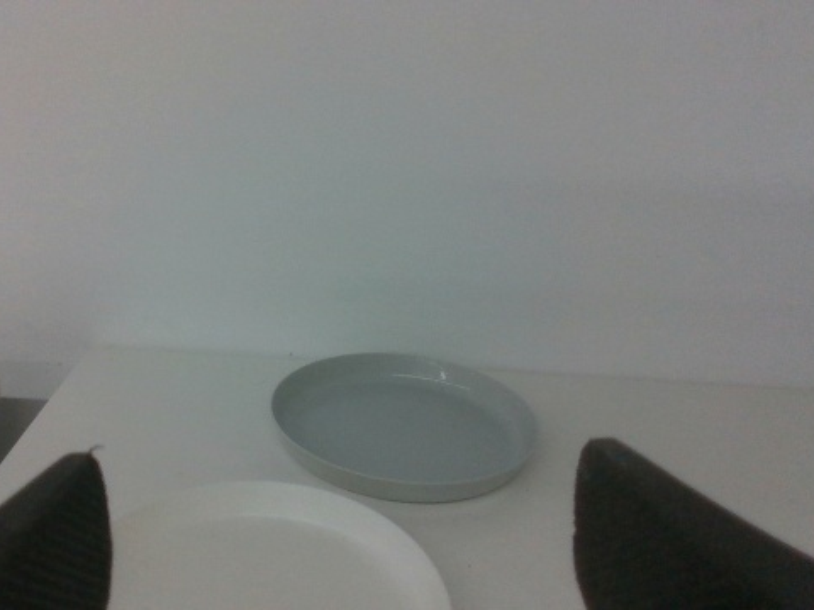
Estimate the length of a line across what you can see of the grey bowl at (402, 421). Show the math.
Real size ≈ 18.3 cm
Edge pixels: (272, 413), (537, 443)
Apparent size = √((537 − 272)² + (443 − 413)²) = 267 px
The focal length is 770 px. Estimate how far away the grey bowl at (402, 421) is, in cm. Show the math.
Depth = focal length × real size / apparent size = 770 × 18.3 / 267 = 52.8 cm
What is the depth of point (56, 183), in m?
0.61
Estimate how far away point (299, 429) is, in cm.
54.1
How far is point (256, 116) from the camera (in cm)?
58.7
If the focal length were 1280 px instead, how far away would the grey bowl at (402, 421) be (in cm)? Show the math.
Depth = focal length × real size / apparent size = 1280 × 18.3 / 267 = 87.7 cm
